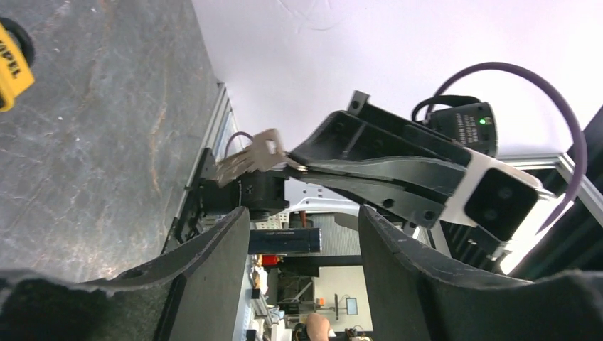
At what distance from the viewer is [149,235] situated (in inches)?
15.14

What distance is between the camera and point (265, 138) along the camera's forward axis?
0.529ft

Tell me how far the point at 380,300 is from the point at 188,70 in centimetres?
52.5

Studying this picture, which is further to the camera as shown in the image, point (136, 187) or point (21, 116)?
point (136, 187)

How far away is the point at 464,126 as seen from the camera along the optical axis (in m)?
0.273

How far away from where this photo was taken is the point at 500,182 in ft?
0.706

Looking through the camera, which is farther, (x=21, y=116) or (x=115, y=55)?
(x=115, y=55)

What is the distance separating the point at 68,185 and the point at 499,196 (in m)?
0.344

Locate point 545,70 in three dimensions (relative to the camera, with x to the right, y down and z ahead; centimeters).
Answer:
(53.8, -22.7, 68.4)

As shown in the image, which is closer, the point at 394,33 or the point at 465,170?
the point at 465,170

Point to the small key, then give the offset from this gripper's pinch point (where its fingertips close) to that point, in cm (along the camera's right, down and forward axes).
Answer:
(252,157), offset (-2.6, -2.6, 1.4)

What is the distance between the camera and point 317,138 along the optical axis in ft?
0.651

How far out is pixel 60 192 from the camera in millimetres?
254

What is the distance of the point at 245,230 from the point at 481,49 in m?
0.716

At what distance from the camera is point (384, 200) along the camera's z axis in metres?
0.210

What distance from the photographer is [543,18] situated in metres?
0.603

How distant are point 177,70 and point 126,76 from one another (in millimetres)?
141

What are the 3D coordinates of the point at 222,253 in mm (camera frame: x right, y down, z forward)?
(-26, 26, 97)
